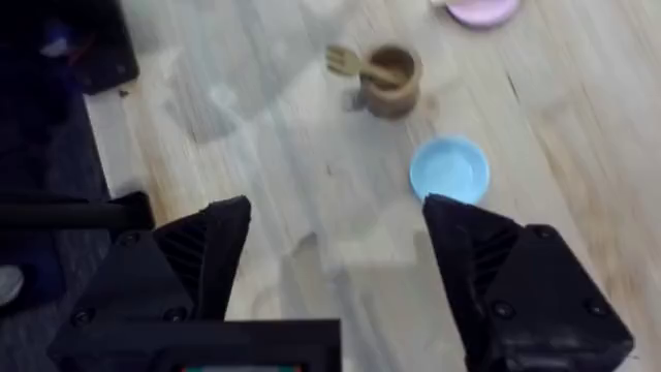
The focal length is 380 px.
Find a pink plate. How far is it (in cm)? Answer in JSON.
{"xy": [490, 16], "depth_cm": 39.3}
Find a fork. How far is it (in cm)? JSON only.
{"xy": [345, 63], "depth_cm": 34.5}
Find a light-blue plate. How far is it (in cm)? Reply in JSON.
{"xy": [448, 172], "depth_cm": 38.5}
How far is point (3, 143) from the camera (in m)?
1.209
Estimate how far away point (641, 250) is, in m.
0.368
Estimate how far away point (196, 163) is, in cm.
41.3
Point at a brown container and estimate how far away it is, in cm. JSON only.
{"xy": [390, 101], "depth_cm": 35.1}
